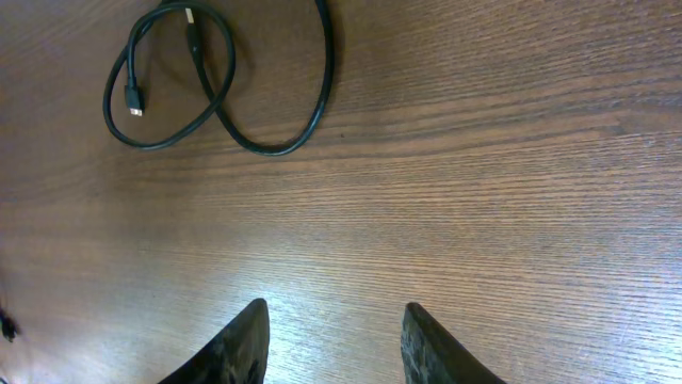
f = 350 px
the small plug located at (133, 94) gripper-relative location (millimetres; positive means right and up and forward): -189, +22, +249
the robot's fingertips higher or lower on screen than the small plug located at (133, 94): lower
